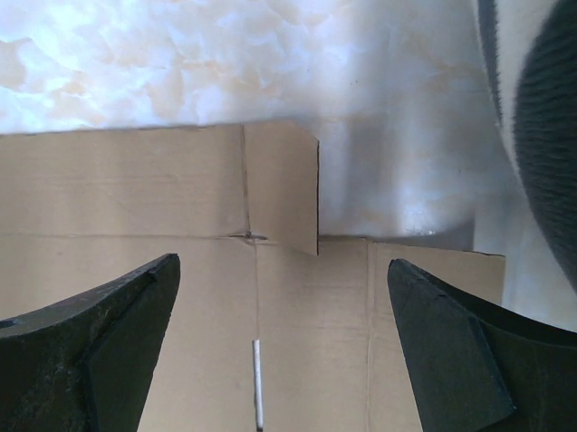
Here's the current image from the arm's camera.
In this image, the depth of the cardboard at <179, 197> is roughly 196 mm.
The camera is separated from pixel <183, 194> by 195 mm.
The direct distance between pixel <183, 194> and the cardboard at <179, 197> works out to 3 mm.
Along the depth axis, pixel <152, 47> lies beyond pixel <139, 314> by 74 mm.
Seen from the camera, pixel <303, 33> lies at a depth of 174 mm.
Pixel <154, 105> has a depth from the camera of 190 mm.
